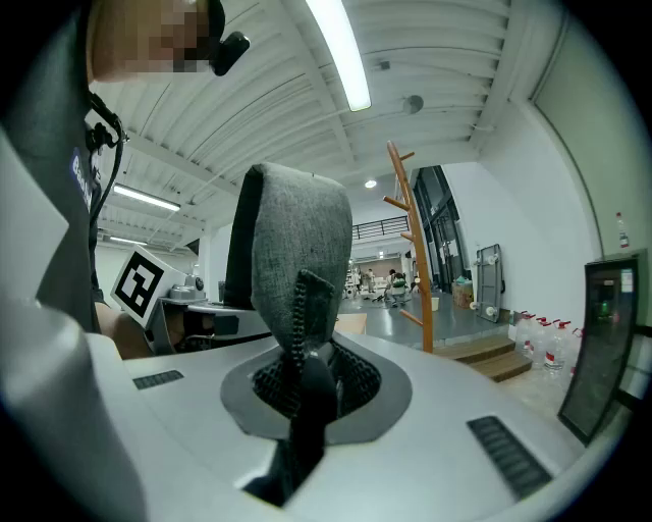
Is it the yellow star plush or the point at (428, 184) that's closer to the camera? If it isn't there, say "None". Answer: None
Find a coat rack. Give the pixel, then the depth in mm. If it isn't there, say "None". Answer: (418, 255), 449 mm
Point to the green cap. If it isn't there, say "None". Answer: None
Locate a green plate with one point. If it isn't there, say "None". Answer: None
